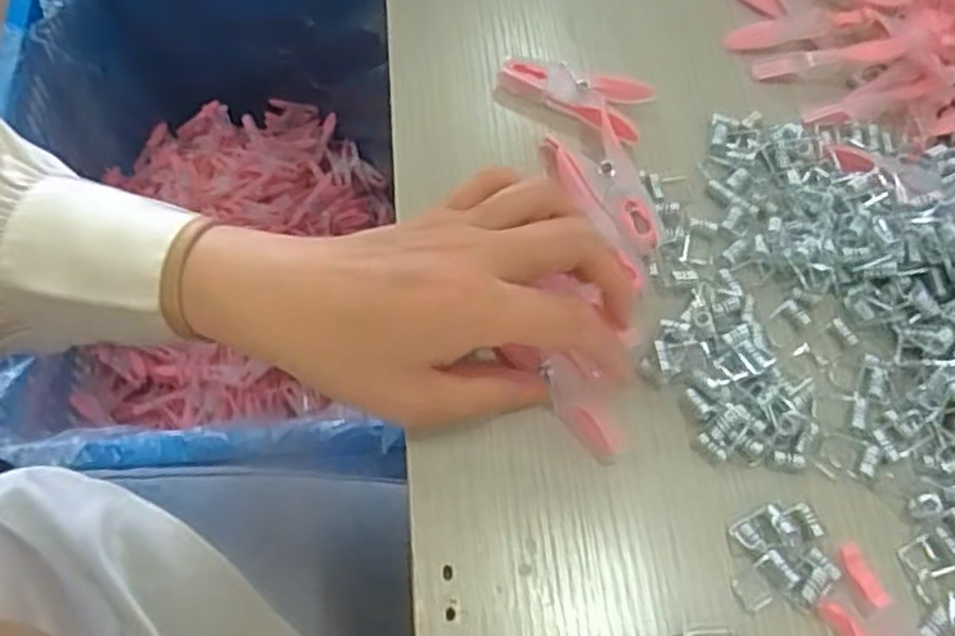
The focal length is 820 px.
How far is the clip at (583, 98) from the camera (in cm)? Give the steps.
Edges: (497, 75), (634, 115)
Actual size ≈ 7.3 cm
Size in pixels = √((634 − 497)² + (115 − 75)²) = 143 px
Depth = focal length × actual size ÷ size in pixels = 820 × 7.3 ÷ 143 = 41.9 cm
